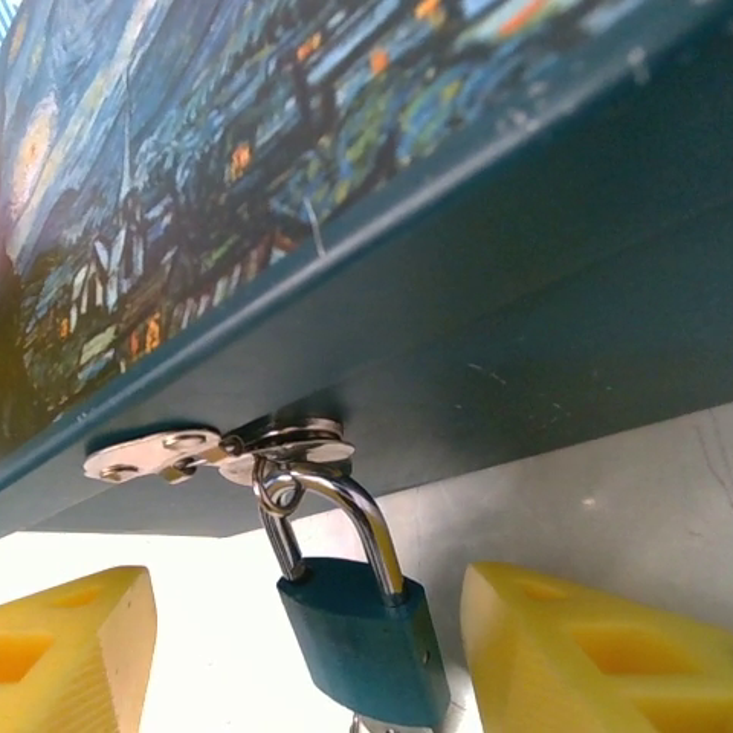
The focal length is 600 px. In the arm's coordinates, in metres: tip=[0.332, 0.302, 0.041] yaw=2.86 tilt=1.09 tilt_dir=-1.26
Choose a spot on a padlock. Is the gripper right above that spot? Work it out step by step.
Padlock: at (368, 642)
Going straight down, the gripper lands at: (313, 594)
Error right in the image ≈ 0.008 m
Error up in the image ≈ -0.007 m
Image right, in the arm's axes = (cos(yaw), sin(yaw)) = (cos(2.86), sin(2.86)) = (-0.961, 0.278)
Image up, in the arm's axes = (-sin(yaw), cos(yaw)) = (-0.278, -0.961)
Move = error right · image right + error up · image up = 0.008 · (-0.961, 0.278) + (-0.007) · (-0.278, -0.961) = (-0.006, 0.009) m
New position = tip + move = (0.332, 0.302) + (-0.006, 0.009) = (0.326, 0.311) m
Distance to move = √((-0.006)² + 0.009²) = 0.011 m
Lined up (within 0.02 m)? 0.011 < 0.02, so yes
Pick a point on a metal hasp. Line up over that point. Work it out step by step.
Metal hasp: at (199, 454)
Going straight down, the gripper lands at: (313, 594)
Error right in the image ≈ 0.013 m (measured parallel to the ground, though from here the point appears left of the landing spot)
Error up in the image ≈ 0.015 m
Image right, in the arm's axes = (cos(yaw), sin(yaw)) = (cos(2.86), sin(2.86)) = (-0.961, 0.278)
Image up, in the arm's axes = (-sin(yaw), cos(yaw)) = (-0.278, -0.961)
Move = error right · image right + error up · image up = 0.013 · (-0.961, 0.278) + 0.015 · (-0.278, -0.961) = (-0.017, -0.011) m
New position = tip + move = (0.332, 0.302) + (-0.017, -0.011) = (0.315, 0.291) m
Distance to move = √((-0.017)² + (-0.011)²) = 0.02025 m
Lined up before moving (within 0.02 m)? 0.02025 ≥ 0.02, so no
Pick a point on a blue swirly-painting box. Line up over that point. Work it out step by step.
Blue swirly-painting box: at (457, 229)
Going straight down, the gripper lands at: (313, 594)
Error right in the image ≈ 0.056 m
Error up in the image ≈ 0.020 m
Image right, in the arm's axes = (cos(yaw), sin(yaw)) = (cos(2.86), sin(2.86)) = (-0.961, 0.278)
Image up, in the arm's axes = (-sin(yaw), cos(yaw)) = (-0.278, -0.961)
Move = error right · image right + error up · image up = 0.056 · (-0.961, 0.278) + 0.020 · (-0.278, -0.961) = (-0.059, -0.004) m
New position = tip + move = (0.332, 0.302) + (-0.059, -0.004) = (0.273, 0.298) m
Distance to move = √((-0.059)² + (-0.004)²) = 0.059 m
Lined up before moving (within 0.02 m)? 0.059 ≥ 0.02, so no
